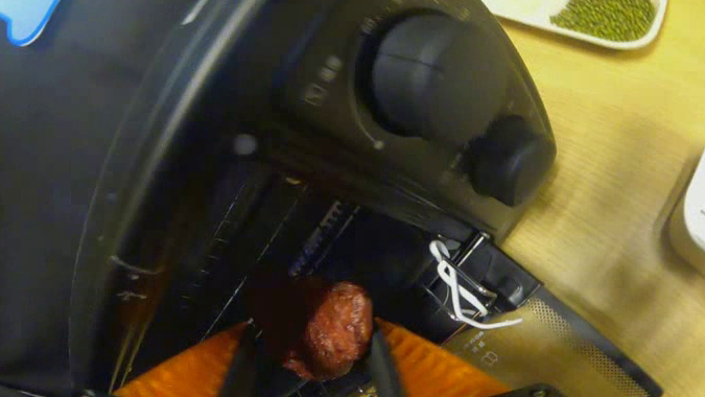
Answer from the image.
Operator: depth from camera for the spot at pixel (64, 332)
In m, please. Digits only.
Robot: 0.35
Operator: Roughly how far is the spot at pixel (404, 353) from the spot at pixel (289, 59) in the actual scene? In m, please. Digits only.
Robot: 0.11
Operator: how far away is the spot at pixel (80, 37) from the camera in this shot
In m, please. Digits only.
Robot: 0.22
